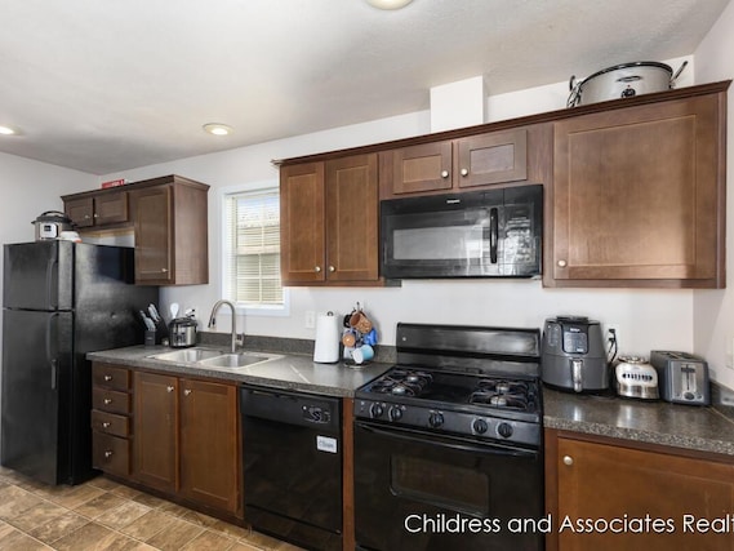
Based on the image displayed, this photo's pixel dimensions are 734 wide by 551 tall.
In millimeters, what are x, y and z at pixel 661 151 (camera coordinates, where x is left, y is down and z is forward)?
(-1203, -508, 1627)

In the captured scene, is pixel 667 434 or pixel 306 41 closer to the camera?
pixel 667 434

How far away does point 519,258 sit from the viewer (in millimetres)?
1836

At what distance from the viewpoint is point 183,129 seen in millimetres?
2641

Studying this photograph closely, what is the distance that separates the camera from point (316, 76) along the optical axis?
6.54ft

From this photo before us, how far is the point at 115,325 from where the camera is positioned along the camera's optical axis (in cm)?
291

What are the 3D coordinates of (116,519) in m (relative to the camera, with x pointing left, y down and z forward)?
(1.55, 1.51, 2.30)

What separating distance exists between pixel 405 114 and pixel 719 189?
5.30ft

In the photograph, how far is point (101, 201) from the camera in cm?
314

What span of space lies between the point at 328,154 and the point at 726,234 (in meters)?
1.88

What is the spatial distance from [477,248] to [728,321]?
983mm

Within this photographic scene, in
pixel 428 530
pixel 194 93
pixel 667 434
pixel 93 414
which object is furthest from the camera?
pixel 93 414

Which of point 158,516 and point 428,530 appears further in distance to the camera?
point 158,516

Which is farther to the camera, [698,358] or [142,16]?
[698,358]

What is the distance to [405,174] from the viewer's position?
2099 mm

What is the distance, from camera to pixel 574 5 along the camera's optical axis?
1531mm

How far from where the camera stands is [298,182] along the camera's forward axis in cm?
239

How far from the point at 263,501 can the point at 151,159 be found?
2881mm

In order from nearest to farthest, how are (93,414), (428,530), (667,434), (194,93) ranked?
(667,434) → (428,530) → (194,93) → (93,414)

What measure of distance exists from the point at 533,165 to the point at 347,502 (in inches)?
72.7

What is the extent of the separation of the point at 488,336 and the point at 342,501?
115 centimetres

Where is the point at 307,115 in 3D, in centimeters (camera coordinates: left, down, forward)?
(39, -103, 246)

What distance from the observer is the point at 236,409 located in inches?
85.3
